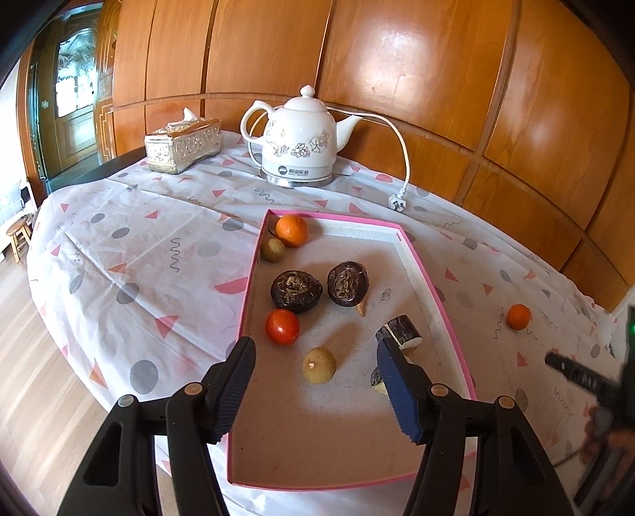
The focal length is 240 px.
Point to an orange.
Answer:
(293,230)

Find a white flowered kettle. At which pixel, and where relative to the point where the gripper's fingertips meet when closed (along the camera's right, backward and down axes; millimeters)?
(297, 139), offset (-30, -243, -272)

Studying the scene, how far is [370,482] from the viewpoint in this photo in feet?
0.356

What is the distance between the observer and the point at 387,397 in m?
0.177

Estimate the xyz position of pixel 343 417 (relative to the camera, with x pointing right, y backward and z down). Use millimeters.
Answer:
(21, -161, 106)

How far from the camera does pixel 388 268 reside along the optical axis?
0.971ft

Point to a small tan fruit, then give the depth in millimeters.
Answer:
[272,249], 260 millimeters

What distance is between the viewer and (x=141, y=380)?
15.2 cm

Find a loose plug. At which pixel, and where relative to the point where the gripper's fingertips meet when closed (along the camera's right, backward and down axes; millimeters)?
(397, 203), offset (152, -287, -170)

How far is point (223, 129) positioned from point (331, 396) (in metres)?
0.731

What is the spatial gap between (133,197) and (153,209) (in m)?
0.091

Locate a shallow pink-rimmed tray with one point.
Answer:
(423, 377)

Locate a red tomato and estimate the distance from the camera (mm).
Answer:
(282, 327), 186 mm

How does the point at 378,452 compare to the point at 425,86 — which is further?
the point at 425,86

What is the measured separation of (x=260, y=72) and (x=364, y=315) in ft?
2.041

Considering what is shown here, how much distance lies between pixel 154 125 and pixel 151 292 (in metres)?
0.877

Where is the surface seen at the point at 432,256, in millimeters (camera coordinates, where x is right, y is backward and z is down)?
(179, -340, -31)

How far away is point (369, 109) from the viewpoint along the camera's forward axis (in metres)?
0.428

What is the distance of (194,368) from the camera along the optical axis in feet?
0.557

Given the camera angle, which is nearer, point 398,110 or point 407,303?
point 407,303

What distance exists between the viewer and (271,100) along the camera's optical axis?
0.495m

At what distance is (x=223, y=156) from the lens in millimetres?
517

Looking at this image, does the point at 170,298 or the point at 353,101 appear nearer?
the point at 170,298
